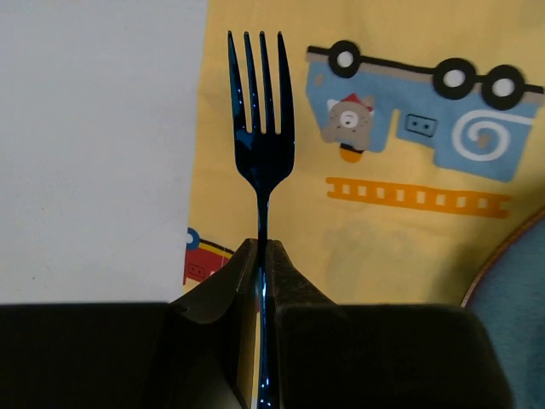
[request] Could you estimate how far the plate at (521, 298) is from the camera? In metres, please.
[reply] 0.158m
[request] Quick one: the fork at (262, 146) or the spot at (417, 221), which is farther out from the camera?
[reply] the spot at (417, 221)
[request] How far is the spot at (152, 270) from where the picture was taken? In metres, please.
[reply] 0.277m
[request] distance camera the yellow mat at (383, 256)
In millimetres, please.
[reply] 197mm
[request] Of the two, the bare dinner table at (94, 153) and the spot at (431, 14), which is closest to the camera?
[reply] the spot at (431, 14)
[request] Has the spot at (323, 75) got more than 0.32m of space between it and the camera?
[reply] no
